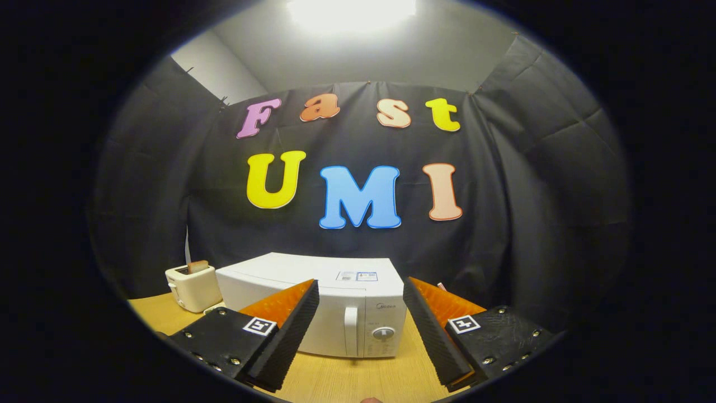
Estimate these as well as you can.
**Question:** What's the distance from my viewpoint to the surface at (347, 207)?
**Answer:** 76.4 centimetres

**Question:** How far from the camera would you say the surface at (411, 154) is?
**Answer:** 80.3 centimetres

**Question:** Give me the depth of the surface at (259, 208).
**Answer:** 76.1 centimetres

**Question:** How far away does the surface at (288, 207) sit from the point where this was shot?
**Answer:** 76.6 centimetres

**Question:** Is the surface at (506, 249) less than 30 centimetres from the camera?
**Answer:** no

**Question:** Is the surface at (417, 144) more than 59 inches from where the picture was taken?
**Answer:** no

